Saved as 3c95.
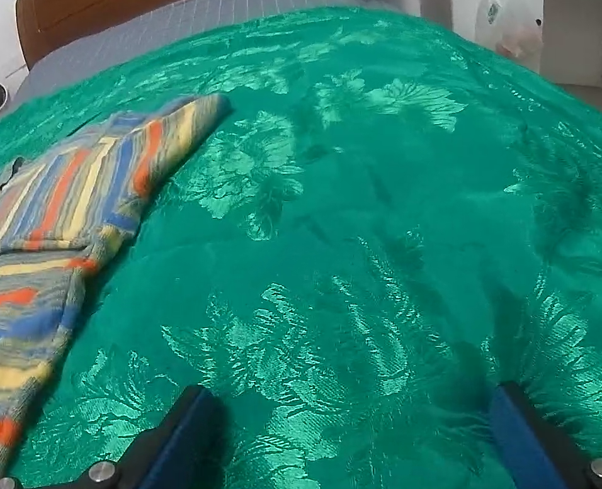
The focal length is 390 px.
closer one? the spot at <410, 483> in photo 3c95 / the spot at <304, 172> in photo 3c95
Closer: the spot at <410, 483> in photo 3c95
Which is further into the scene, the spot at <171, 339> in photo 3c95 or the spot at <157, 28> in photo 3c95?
The spot at <157, 28> in photo 3c95 is further away.
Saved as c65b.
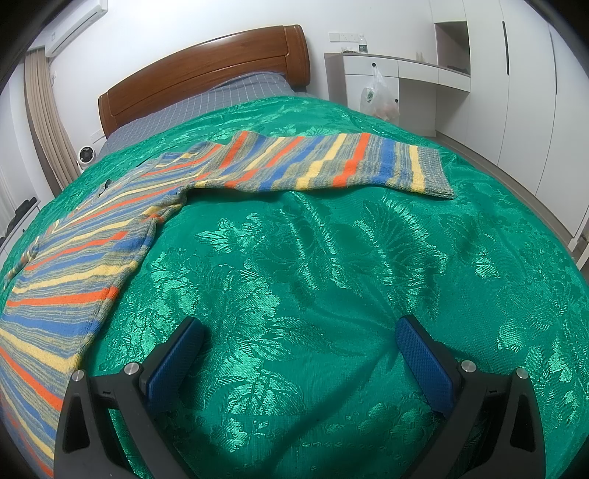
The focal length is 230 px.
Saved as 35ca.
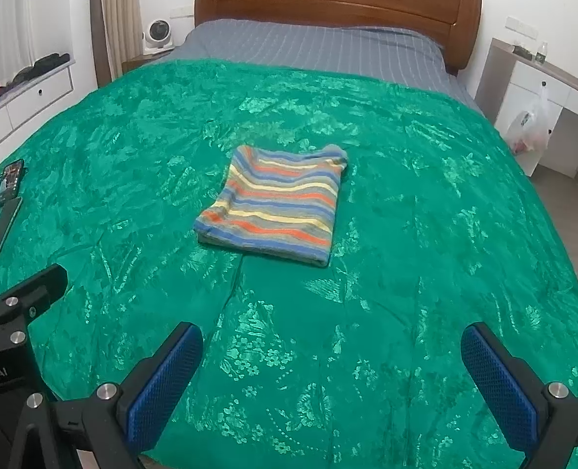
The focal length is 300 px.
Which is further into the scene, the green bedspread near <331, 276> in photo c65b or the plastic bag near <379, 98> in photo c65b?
The plastic bag lies farther out.
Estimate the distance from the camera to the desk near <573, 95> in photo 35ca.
About 101.4 cm from the camera.
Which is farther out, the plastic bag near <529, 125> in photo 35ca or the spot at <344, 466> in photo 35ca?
The plastic bag near <529, 125> in photo 35ca is further.
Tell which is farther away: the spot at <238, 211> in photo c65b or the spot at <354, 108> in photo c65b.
The farther one is the spot at <354, 108> in photo c65b.
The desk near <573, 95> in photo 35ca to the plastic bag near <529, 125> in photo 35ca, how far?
It comes to 39.2 cm.
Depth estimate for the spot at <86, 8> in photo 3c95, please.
The depth is 135.6 cm.
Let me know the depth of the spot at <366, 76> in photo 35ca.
Depth: 100.9 cm.
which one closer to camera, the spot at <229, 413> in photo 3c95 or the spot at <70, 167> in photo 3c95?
It's the spot at <229, 413> in photo 3c95.
